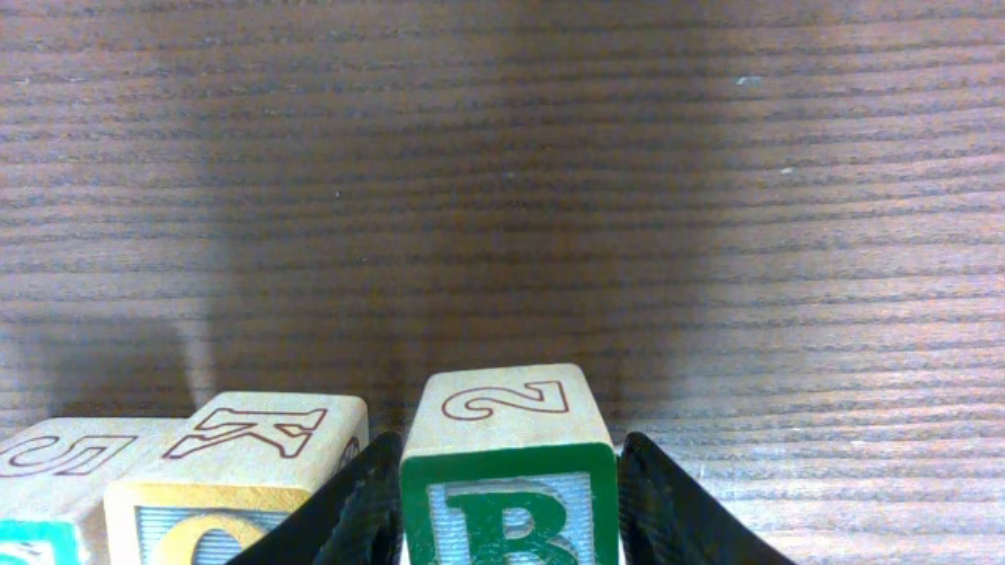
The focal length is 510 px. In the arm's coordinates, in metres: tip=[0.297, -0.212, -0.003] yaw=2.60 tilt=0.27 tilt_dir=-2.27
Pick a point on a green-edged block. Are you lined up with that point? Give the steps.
Green-edged block: at (43, 534)
Where the gripper would land: (500, 463)
Offset right in the picture ~ -0.066 m
Offset up in the picture ~ 0.002 m
Picture right, in the arm's axes = (cos(yaw), sin(yaw)) = (cos(2.60), sin(2.60)) = (-0.857, 0.516)
Picture up, in the arm's axes = (-sin(yaw), cos(yaw)) = (-0.516, -0.857)
Move = offset right * picture right + offset up * picture up = -0.066 * (-0.857, 0.516) + 0.002 * (-0.516, -0.857) = (0.056, -0.036) m
Goal = tip + move = (0.297, -0.212) + (0.056, -0.036) = (0.353, -0.248) m
Distance to move = sqrt(0.056**2 + (-0.036)**2) = 0.067 m
Lined up (within 0.02 m)? 0.067 >= 0.02, so no
